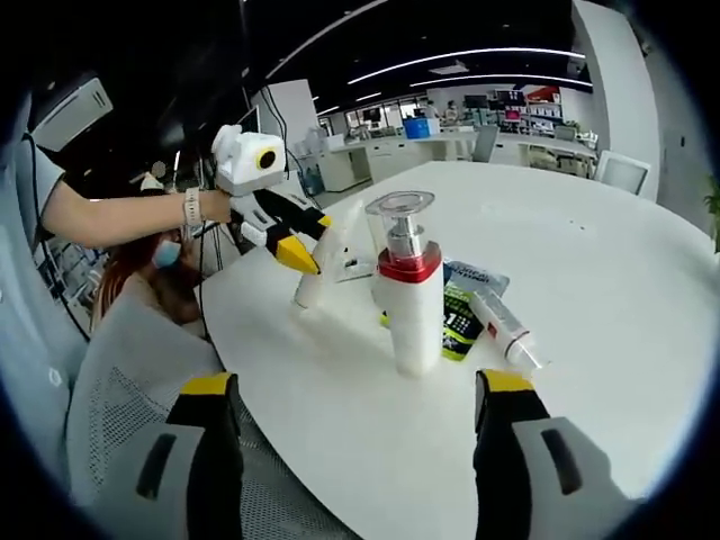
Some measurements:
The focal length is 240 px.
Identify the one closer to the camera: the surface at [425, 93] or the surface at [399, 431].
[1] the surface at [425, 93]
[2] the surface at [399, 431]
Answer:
[2]
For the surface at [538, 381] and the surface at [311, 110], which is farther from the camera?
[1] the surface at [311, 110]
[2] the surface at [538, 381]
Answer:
[1]
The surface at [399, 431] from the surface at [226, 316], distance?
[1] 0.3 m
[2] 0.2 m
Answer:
[1]
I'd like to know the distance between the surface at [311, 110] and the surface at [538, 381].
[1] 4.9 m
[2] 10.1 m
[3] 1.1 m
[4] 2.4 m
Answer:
[1]
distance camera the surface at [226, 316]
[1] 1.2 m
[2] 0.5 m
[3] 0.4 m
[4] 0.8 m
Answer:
[3]
